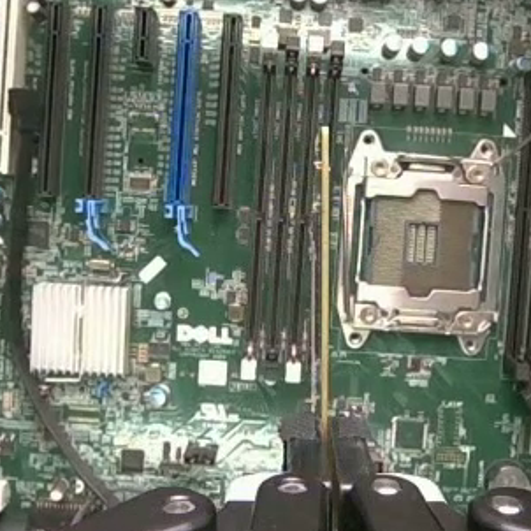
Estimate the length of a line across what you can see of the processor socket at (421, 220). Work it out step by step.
Actual span ≈ 8.4 cm
Edge pixels: (415, 333), (426, 156)
Apparent span = √((426 - 415)² + (333 - 156)²) = 177 px
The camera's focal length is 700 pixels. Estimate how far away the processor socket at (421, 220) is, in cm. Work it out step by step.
Depth = focal length · actual span / apparent span = 700 · 8.4 / 177 = 33.2 cm
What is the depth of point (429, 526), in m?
0.10
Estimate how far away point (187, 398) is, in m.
0.33
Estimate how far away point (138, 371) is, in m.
0.33
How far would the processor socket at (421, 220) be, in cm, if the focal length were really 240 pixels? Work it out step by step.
Depth = focal length · actual span / apparent span = 240 · 8.4 / 177 = 11.4 cm
